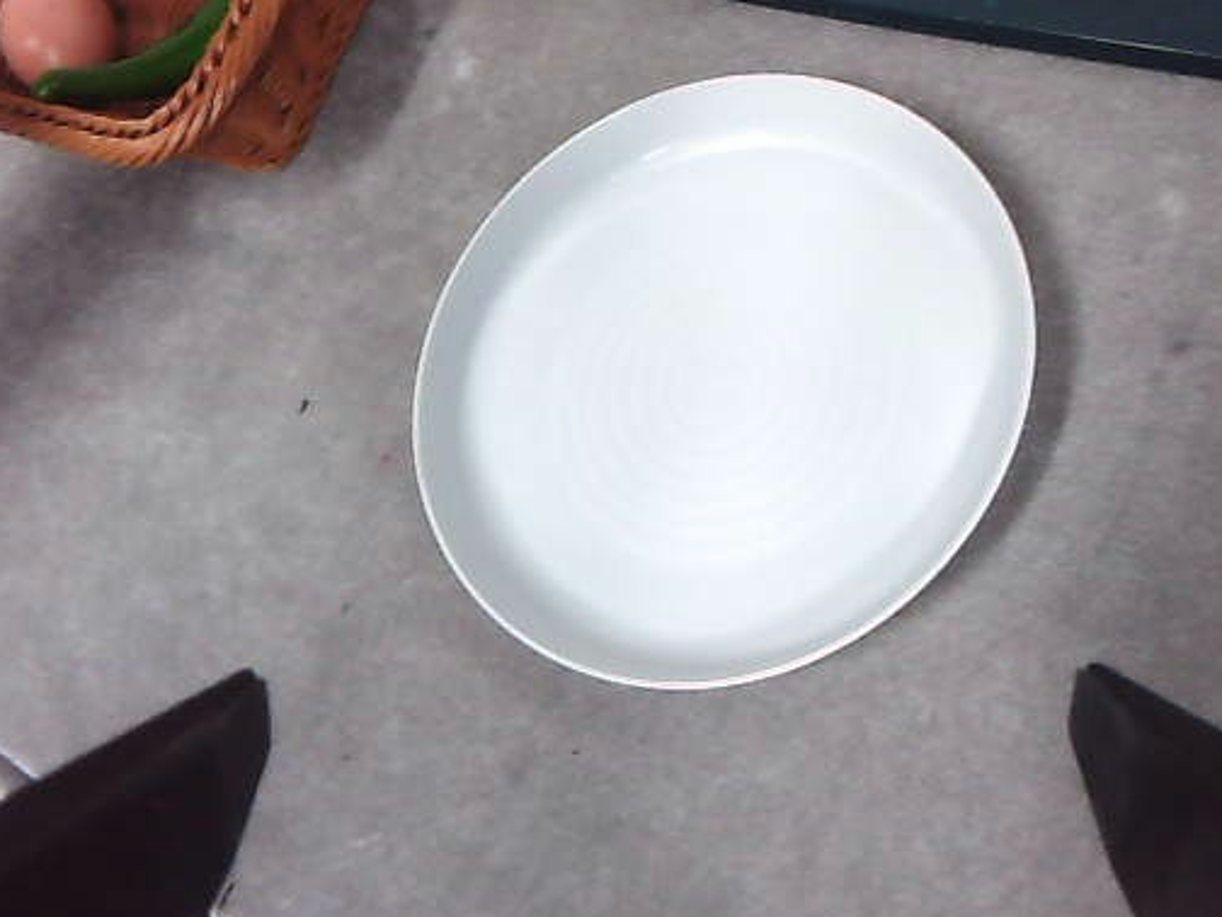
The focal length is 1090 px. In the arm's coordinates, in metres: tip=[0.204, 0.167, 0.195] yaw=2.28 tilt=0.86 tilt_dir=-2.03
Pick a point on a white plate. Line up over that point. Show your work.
White plate: at (723, 369)
Spot straight below the gripper: (961, 817)
Gap right in the image ≈ -0.055 m
Gap up in the image ≈ 0.126 m
Image right, in the arm's axes = (cos(yaw), sin(yaw)) = (cos(2.28), sin(2.28)) = (-0.651, 0.759)
Image up, in the arm's axes = (-sin(yaw), cos(yaw)) = (-0.759, -0.651)
Move = gap right × image right + gap up × image up = -0.055 × (-0.651, 0.759) + 0.126 × (-0.759, -0.651) = (-0.060, -0.124) m
Goal = tip + move = (0.204, 0.167) + (-0.060, -0.124) = (0.144, 0.043) m
Length of the move = √((-0.060)² + (-0.124)²) = 0.138 m
Lined up before moving (within 0.02 m)? 0.138 ≥ 0.02, so no
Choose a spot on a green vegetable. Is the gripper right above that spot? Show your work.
Green vegetable: at (178, 47)
Spot straight below the gripper: (961, 817)
Gap right in the image ≈ -0.246 m
Gap up in the image ≈ 0.271 m
Image right, in the arm's axes = (cos(yaw), sin(yaw)) = (cos(2.28), sin(2.28)) = (-0.651, 0.759)
Image up, in the arm's axes = (-sin(yaw), cos(yaw)) = (-0.759, -0.651)
Move = gap right × image right + gap up × image up = -0.246 × (-0.651, 0.759) + 0.271 × (-0.759, -0.651) = (-0.046, -0.363) m
Goal = tip + move = (0.204, 0.167) + (-0.046, -0.363) = (0.158, -0.196) m
Length of the move = √((-0.046)² + (-0.363)²) = 0.366 m
Lined up (within 0.02 m)? 0.366 ≥ 0.02, so no
